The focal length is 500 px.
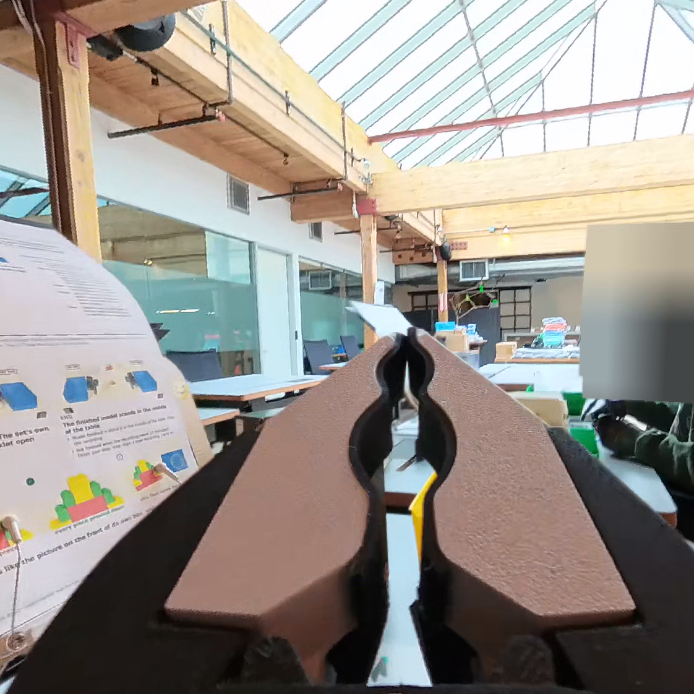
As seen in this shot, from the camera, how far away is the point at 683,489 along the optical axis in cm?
100.6

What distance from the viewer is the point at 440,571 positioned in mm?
67

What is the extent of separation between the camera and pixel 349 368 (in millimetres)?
115

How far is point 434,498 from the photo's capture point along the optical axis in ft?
0.26

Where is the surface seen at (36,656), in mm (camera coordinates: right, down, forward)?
(-36, 38, 63)

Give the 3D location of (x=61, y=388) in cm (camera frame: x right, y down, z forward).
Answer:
(-25.8, 4.3, 50.8)

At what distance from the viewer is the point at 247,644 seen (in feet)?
0.20

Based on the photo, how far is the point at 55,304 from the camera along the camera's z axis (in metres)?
0.55

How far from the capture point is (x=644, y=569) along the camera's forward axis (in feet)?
0.20

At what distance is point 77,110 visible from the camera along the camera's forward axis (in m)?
3.28

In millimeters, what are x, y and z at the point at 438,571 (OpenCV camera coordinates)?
(14, 33, 70)

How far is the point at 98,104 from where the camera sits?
16.622ft

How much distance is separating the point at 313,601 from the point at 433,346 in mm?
69
